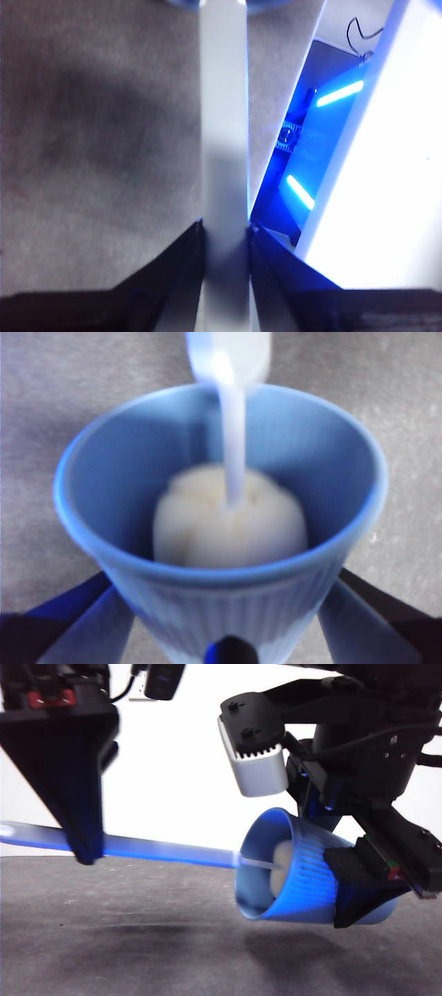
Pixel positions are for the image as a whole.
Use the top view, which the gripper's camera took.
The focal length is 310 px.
Input: distance camera the handle at pixel (224, 137)
(Unit: inches) Round it.
Output: 4 inches
Input: distance camera the white panel at pixel (387, 173)
(Unit: inches) Round it.
Output: 9 inches
Input: distance camera the spot at pixel (126, 114)
(Unit: inches) Round it.
Output: 8 inches
Input: distance camera the spot at pixel (203, 275)
(Unit: inches) Round it.
Output: 5 inches
Input: distance camera the spot at pixel (342, 141)
(Unit: inches) Round it.
Output: 9 inches
